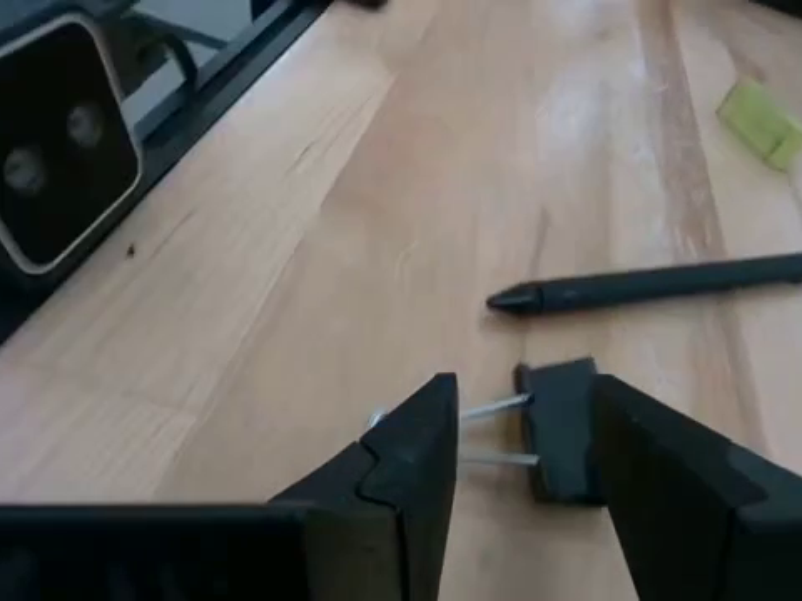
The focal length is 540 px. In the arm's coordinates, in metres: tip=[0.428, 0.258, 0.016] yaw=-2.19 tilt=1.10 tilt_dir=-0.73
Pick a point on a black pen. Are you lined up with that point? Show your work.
Black pen: at (632, 286)
Going straight down, the gripper lands at: (495, 446)
Error right in the image ≈ 0.044 m
Error up in the image ≈ 0.056 m
Image right, in the arm's axes = (cos(yaw), sin(yaw)) = (cos(-2.19), sin(-2.19)) = (-0.580, -0.814)
Image up, in the arm's axes = (-sin(yaw), cos(yaw)) = (0.814, -0.580)
Move = error right × image right + error up × image up = 0.044 × (-0.580, -0.814) + 0.056 × (0.814, -0.580) = (0.020, -0.068) m
New position = tip + move = (0.428, 0.258) + (0.020, -0.068) = (0.448, 0.190) m
Distance to move = √(0.020² + (-0.068)²) = 0.071 m
Lined up (within 0.02 m)? 0.071 ≥ 0.02, so no
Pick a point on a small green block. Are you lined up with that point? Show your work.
Small green block: at (766, 127)
Going straight down, the gripper lands at: (495, 446)
Error right in the image ≈ 0.135 m
Error up in the image ≈ 0.174 m
Image right, in the arm's axes = (cos(yaw), sin(yaw)) = (cos(-2.19), sin(-2.19)) = (-0.580, -0.814)
Image up, in the arm's axes = (-sin(yaw), cos(yaw)) = (0.814, -0.580)
Move = error right × image right + error up × image up = 0.135 × (-0.580, -0.814) + 0.174 × (0.814, -0.580) = (0.063, -0.211) m
New position = tip + move = (0.428, 0.258) + (0.063, -0.211) = (0.491, 0.047) m
Distance to move = √(0.063² + (-0.211)²) = 0.220 m
Lined up (within 0.02 m)? 0.220 ≥ 0.02, so no
